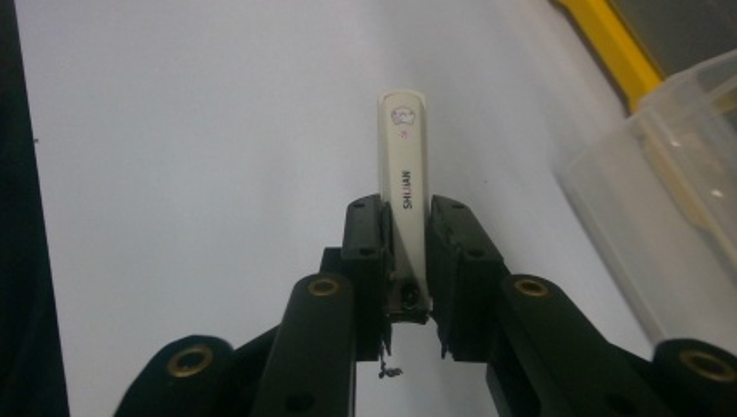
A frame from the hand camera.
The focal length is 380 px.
Q1. So how far is point (x=117, y=61) from the printed stick at (x=404, y=165)?
A1. 22.7 cm

